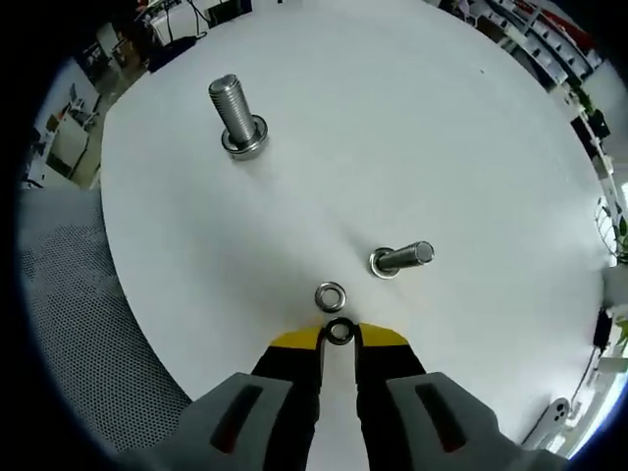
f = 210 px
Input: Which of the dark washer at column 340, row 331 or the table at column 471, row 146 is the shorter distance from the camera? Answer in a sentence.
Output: The dark washer is closest.
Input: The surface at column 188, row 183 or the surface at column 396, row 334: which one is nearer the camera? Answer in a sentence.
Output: It looks like the surface at column 396, row 334 is nearer.
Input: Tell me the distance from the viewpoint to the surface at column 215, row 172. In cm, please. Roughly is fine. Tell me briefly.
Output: 14 cm, roughly.
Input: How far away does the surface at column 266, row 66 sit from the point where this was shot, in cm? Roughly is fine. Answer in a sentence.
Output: I'd say 18 cm.
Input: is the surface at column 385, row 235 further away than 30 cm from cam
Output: no
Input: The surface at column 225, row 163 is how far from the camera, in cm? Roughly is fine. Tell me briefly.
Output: About 14 cm.
